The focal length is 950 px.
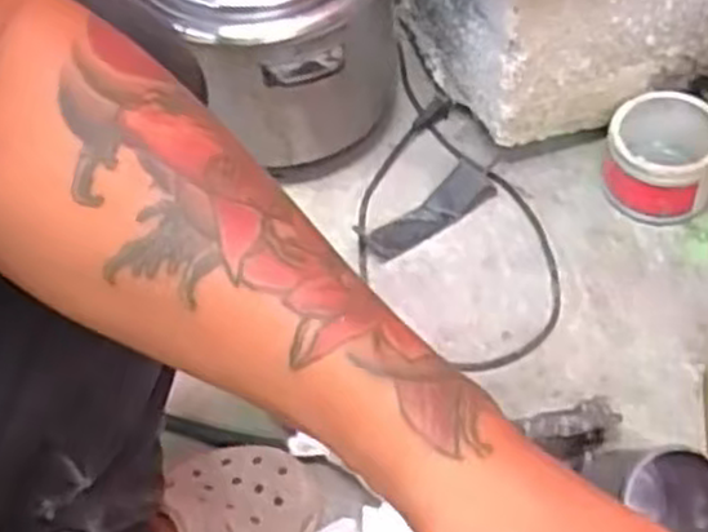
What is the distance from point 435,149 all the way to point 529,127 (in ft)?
0.373

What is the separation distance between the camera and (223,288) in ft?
0.935

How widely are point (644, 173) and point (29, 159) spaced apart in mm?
678

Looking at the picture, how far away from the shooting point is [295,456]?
2.523ft

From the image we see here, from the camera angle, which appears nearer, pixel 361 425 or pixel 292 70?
pixel 361 425

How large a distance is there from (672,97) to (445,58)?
0.765 feet

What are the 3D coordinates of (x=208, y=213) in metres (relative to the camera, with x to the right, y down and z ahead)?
(-0.044, -0.016, 0.287)

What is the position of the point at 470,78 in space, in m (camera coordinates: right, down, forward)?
(0.116, -0.187, 0.928)

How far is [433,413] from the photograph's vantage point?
26.8 cm

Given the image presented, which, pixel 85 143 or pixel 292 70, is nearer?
pixel 85 143

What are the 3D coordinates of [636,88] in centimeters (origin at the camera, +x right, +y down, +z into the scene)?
(27.5, -17.3, 90.3)

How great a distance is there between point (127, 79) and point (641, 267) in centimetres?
67.2

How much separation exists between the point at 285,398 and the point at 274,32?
1.918 feet

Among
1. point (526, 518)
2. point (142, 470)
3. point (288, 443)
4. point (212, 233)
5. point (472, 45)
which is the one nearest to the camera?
point (526, 518)

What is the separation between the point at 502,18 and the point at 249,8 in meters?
0.221

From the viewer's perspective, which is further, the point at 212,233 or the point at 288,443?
the point at 288,443

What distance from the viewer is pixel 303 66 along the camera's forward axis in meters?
0.819

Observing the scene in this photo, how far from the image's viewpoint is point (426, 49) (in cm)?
102.6

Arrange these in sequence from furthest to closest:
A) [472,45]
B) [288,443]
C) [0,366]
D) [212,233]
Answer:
[472,45] > [288,443] > [0,366] > [212,233]

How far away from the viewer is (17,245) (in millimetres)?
310

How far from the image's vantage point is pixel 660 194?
877mm

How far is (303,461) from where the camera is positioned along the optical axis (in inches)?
30.63

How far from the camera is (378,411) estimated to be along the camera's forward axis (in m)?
0.270
